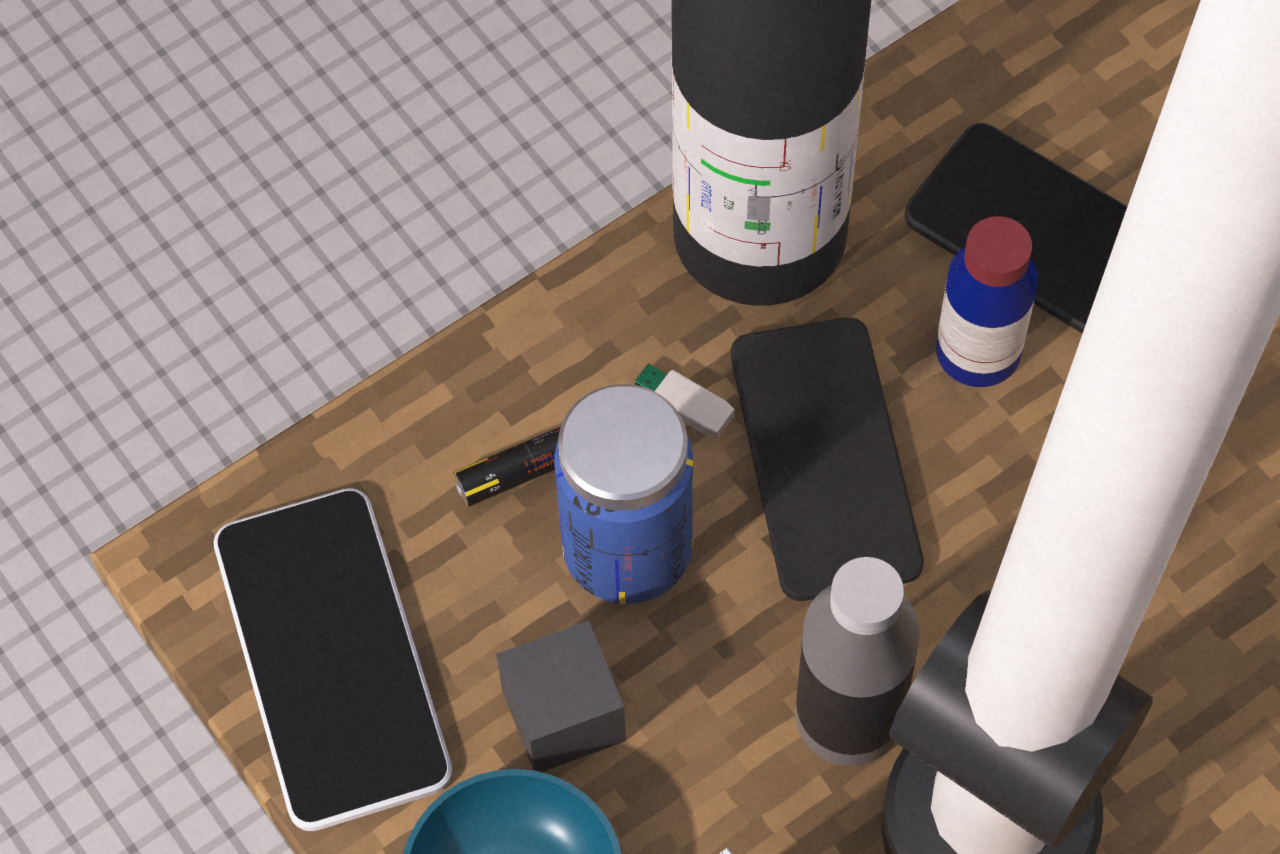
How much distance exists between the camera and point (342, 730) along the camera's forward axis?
1.324 metres

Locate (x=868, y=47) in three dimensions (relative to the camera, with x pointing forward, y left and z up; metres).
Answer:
(2.596, -0.206, 0.342)

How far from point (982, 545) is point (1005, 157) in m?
0.212

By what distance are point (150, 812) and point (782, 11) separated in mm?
1260

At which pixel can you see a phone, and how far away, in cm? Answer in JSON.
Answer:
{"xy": [824, 453], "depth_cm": 138.3}

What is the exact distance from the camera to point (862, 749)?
1.302m

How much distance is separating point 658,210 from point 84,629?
1.051 meters

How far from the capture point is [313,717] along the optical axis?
1.327m

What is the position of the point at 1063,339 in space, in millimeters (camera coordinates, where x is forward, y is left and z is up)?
(1418, -209, 43)

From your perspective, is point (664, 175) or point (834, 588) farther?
point (664, 175)

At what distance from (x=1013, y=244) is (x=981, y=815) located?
273 millimetres

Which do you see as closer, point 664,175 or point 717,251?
point 717,251

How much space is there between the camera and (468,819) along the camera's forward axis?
4.267 feet

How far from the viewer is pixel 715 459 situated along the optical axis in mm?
1391

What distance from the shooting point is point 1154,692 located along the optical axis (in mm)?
1335

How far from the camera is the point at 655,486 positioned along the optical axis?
125.5cm

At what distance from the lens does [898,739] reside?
117.4cm

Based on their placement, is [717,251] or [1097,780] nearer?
[1097,780]
